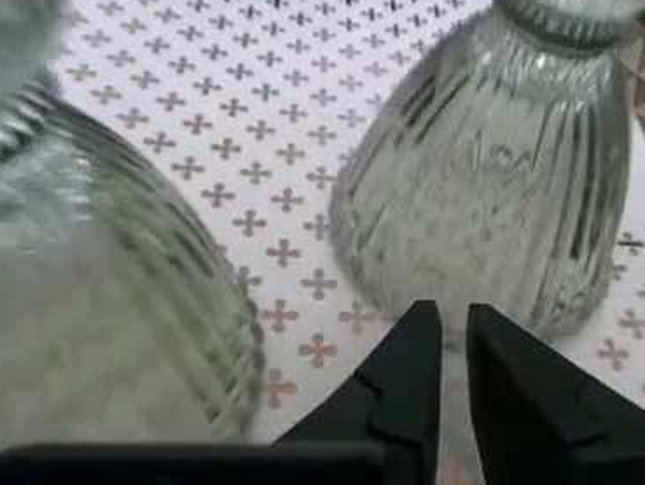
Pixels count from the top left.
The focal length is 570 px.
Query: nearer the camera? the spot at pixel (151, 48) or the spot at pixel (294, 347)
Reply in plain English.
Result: Comparing the spot at pixel (151, 48) and the spot at pixel (294, 347), the smaller distance from the camera belongs to the spot at pixel (294, 347).
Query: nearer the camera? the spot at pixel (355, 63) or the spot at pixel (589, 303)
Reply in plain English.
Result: Comparing the spot at pixel (355, 63) and the spot at pixel (589, 303), the smaller distance from the camera belongs to the spot at pixel (589, 303).
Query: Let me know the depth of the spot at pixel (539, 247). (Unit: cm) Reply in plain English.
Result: The camera is separated from the spot at pixel (539, 247) by 11.1 cm.
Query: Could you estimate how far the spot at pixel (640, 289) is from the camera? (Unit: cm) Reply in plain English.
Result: The camera sees the spot at pixel (640, 289) at a depth of 12.8 cm.
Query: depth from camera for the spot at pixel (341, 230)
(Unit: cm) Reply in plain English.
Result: The z-distance from the camera to the spot at pixel (341, 230) is 12.9 cm.
